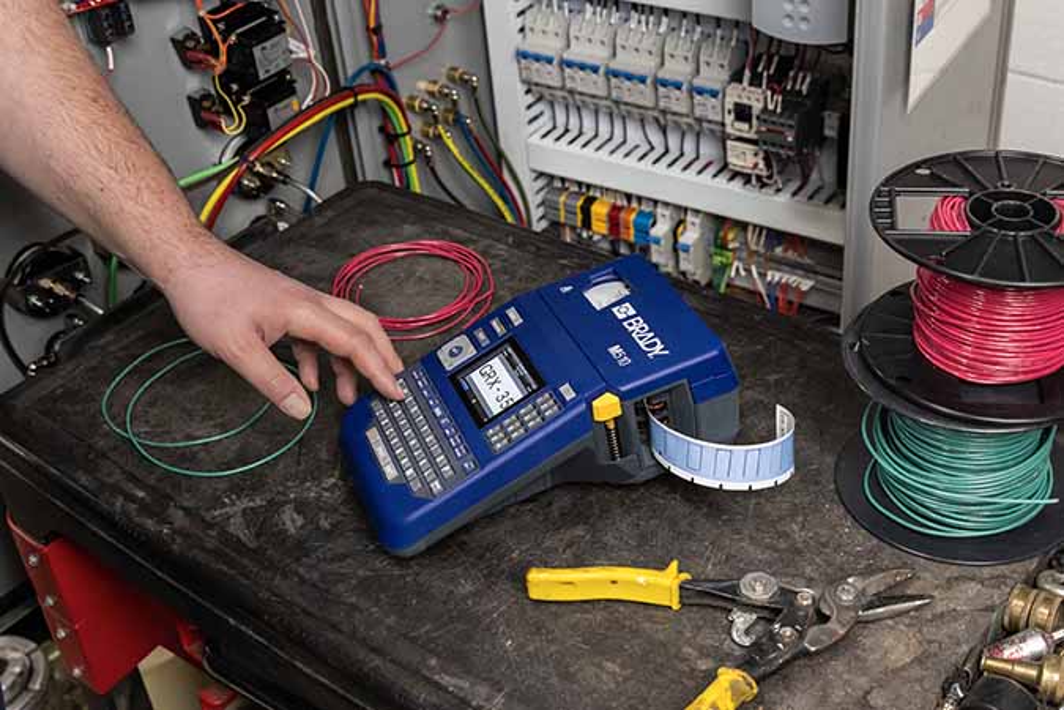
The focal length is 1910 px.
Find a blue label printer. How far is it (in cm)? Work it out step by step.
Pixel: (539, 404)
Opposite edges: (357, 483), (710, 332)
Apparent size = sqrt((710 - 357)**2 + (483 - 332)**2) = 384 px
True size ~ 25.6 cm
Depth = focal length * true size / apparent size = 1910 * 25.6 / 384 = 127.3 cm
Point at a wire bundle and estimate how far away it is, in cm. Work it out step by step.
Pixel: (309, 122)
Opposite edges: (200, 212), (402, 109)
Apparent size = sqrt((402 - 200)**2 + (212 - 109)**2) = 227 px
True size ~ 19.7 cm
Depth = focal length * true size / apparent size = 1910 * 19.7 / 227 = 165.8 cm
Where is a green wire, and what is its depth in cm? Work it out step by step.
Pixel: (189, 442)
Opposite edges: (103, 396), (293, 445)
Apparent size = sqrt((293 - 103)**2 + (445 - 396)**2) = 196 px
True size ~ 14.2 cm
Depth = focal length * true size / apparent size = 1910 * 14.2 / 196 = 138.4 cm
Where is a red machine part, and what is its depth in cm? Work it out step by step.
Pixel: (100, 614)
Opposite edges: (8, 526), (197, 663)
Apparent size = sqrt((197 - 8)**2 + (663 - 526)**2) = 233 px
True size ~ 17.8 cm
Depth = focal length * true size / apparent size = 1910 * 17.8 / 233 = 145.9 cm
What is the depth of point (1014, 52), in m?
1.611
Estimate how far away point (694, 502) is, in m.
1.294
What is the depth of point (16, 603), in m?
1.638
